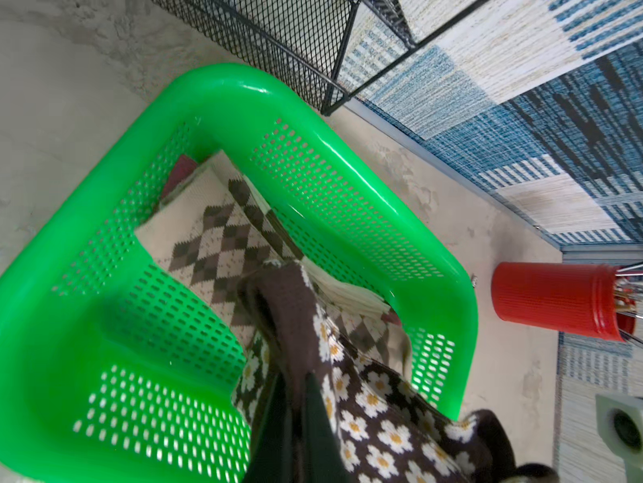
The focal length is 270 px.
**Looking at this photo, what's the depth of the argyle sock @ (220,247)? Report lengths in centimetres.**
About 22.4 centimetres

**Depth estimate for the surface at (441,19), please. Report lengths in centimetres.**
About 27.9 centimetres

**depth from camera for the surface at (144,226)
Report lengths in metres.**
About 0.179 metres

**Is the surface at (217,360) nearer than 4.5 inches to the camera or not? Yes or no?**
No

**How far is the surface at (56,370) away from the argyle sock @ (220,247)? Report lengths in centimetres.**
About 12.1 centimetres

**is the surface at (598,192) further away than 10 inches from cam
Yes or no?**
Yes

